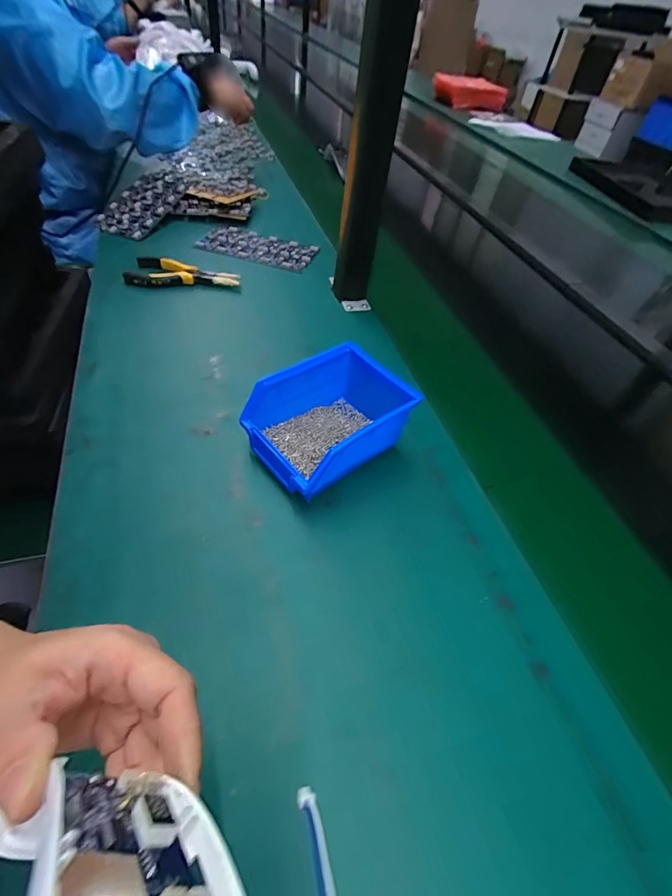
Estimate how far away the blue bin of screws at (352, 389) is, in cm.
40.3
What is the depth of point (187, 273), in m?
0.596
